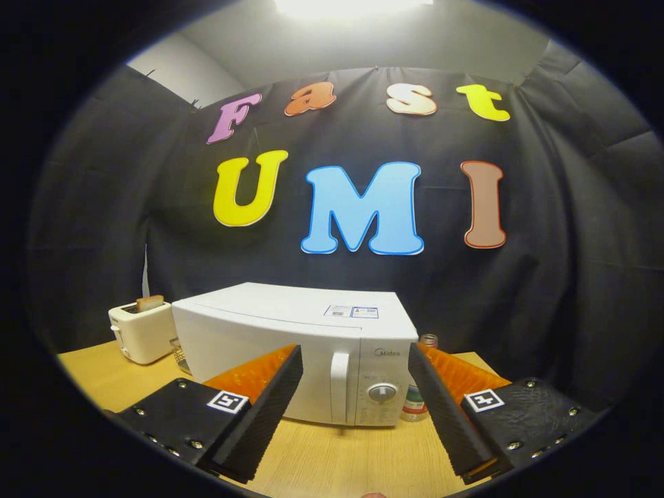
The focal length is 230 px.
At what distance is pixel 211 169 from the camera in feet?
2.554

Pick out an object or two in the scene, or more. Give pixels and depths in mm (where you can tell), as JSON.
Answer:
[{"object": "vertical door handle", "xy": [339, 386], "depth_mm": 224}, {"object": "white toaster", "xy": [141, 332]}, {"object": "white microwave", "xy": [297, 332], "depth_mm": 250}, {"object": "small bottle", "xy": [415, 404], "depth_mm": 251}, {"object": "wooden table", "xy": [339, 456]}, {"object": "round dial", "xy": [382, 393], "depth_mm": 230}]

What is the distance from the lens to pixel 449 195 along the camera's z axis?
55.2cm

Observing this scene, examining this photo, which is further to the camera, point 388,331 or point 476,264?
point 476,264

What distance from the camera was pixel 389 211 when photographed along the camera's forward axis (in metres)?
0.594

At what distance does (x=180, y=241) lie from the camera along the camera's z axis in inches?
29.95

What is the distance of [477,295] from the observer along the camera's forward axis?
1.702 ft

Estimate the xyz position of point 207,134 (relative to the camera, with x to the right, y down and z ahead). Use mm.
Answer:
(-617, -629, 833)

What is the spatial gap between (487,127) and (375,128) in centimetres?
39.9

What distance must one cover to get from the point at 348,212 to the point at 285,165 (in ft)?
0.986

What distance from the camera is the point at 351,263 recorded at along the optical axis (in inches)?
24.27

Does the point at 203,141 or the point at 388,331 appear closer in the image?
the point at 388,331

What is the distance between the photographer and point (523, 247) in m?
0.477

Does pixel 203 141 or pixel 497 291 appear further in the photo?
pixel 203 141

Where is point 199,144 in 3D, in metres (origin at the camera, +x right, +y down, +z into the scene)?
(-0.645, -0.564, 0.828)

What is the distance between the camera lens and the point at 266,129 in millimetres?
751

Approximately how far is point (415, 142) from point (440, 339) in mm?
684

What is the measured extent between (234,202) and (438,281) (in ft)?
2.337
